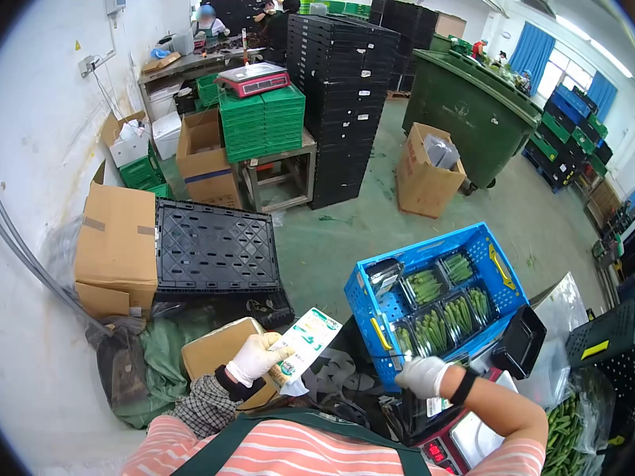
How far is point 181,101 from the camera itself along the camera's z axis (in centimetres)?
202.6

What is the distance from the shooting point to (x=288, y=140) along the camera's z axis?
1.18 metres

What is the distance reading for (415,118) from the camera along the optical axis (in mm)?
2007

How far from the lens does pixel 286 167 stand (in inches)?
73.92

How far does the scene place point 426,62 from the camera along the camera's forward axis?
4.796ft

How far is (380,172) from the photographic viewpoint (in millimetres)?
2111

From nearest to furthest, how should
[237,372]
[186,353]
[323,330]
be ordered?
[237,372]
[323,330]
[186,353]

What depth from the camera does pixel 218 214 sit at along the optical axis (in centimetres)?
101.7

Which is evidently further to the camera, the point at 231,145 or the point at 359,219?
the point at 359,219

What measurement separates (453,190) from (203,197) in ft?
5.56

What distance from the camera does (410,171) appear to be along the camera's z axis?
5.516ft

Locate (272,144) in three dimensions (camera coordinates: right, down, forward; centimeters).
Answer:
(-22.9, -47.8, 116.4)

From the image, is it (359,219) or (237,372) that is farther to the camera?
(359,219)

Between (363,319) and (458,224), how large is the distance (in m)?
1.60

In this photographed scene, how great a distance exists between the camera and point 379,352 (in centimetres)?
64.5

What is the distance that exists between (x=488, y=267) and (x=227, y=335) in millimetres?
1052

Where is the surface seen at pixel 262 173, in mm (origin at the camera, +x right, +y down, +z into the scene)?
(-460, -535, 1940)

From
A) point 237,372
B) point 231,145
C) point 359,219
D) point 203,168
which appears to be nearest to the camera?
point 237,372

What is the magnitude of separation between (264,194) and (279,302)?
34.52 inches

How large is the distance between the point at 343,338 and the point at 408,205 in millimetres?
1096

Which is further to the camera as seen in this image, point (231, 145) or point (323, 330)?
point (231, 145)

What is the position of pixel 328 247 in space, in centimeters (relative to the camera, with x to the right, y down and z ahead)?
(7.5, 6.2, 160.5)

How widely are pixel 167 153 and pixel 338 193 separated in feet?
5.62
